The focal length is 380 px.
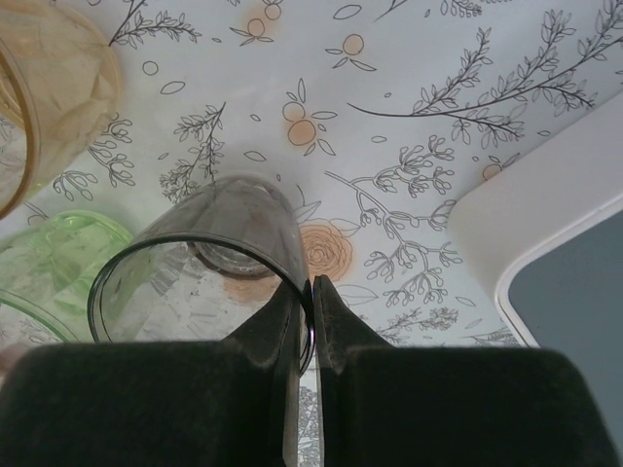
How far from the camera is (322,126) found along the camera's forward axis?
0.173m

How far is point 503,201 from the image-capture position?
0.163m

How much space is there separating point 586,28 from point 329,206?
13.2cm

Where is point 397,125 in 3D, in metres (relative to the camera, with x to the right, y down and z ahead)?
(0.038, -0.049, 0.174)

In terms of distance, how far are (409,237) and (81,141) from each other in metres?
0.151

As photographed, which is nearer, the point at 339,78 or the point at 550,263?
the point at 550,263

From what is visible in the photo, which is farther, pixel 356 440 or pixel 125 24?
pixel 125 24

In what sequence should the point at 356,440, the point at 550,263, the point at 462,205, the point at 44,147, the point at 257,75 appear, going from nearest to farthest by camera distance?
the point at 356,440 < the point at 44,147 < the point at 550,263 < the point at 257,75 < the point at 462,205

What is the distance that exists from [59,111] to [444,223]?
0.554 feet

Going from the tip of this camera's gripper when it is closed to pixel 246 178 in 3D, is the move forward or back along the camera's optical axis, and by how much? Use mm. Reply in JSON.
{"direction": "forward", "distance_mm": 34}

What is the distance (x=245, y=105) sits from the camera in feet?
0.551

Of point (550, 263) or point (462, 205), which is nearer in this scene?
point (550, 263)

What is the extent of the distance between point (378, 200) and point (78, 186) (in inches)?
5.74

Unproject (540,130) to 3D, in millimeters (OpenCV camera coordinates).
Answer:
(106, -47, 176)

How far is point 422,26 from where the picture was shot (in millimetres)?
156

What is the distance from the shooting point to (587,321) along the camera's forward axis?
0.510 ft

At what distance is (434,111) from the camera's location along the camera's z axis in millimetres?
171

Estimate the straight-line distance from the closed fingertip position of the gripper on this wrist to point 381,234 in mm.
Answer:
65

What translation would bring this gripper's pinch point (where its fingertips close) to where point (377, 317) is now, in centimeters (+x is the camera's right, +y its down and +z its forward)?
(3.9, 3.1, 7.5)

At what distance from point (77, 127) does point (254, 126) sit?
73 mm

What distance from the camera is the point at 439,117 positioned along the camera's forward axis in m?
0.173

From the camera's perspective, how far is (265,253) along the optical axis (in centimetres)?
12.2

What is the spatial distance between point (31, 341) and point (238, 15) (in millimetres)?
218

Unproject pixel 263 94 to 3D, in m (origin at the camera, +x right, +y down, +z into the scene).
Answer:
(-0.022, -0.060, 0.166)

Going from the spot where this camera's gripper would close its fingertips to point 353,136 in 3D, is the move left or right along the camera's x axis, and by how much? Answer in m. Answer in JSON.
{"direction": "right", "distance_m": 0.020}

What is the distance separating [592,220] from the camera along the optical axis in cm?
13.0

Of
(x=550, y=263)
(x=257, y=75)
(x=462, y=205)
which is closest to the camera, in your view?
(x=550, y=263)
